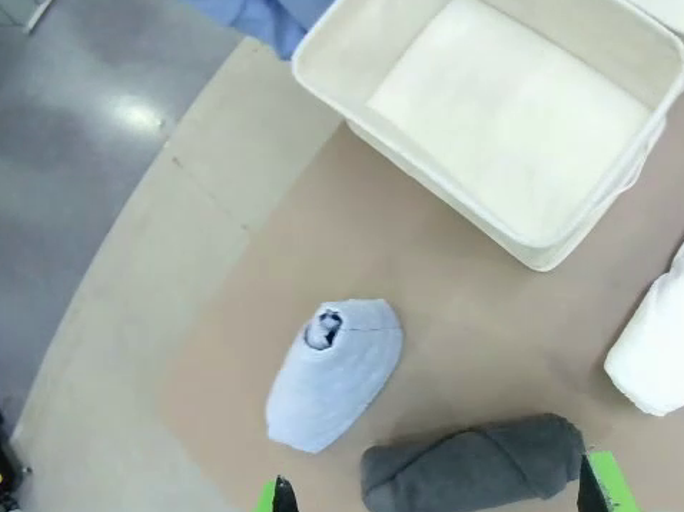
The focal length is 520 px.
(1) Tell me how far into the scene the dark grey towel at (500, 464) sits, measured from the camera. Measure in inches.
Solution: 17
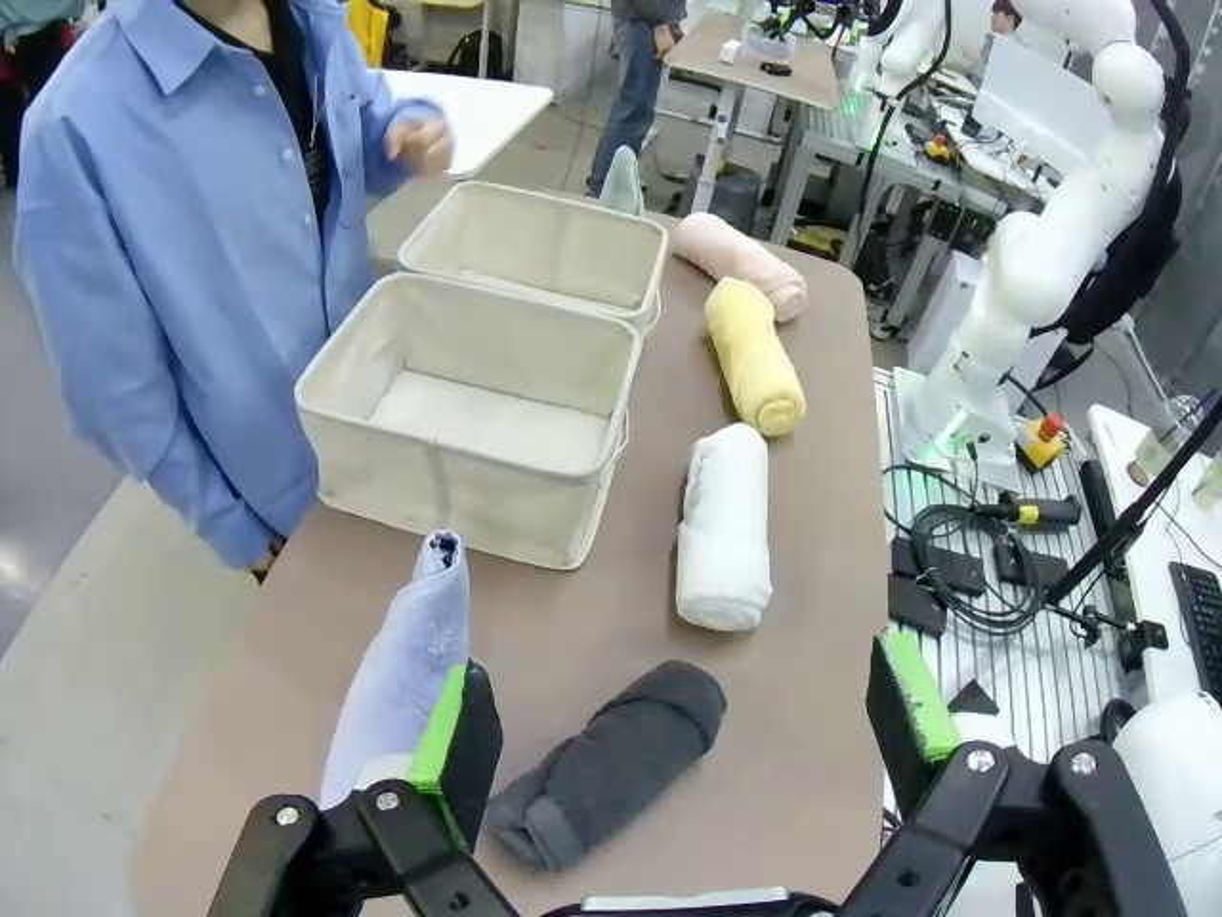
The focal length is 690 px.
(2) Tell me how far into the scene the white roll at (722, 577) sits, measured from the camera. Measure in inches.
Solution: 23
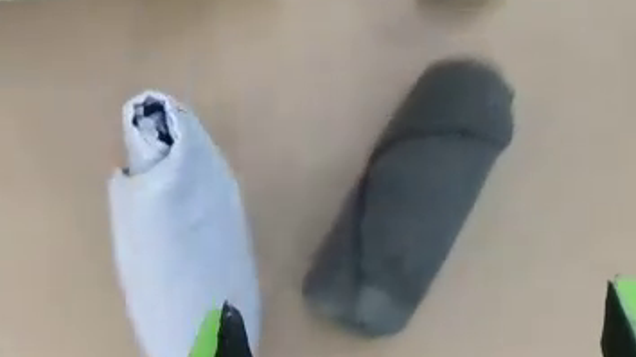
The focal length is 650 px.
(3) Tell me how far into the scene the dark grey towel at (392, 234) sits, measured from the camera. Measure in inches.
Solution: 16
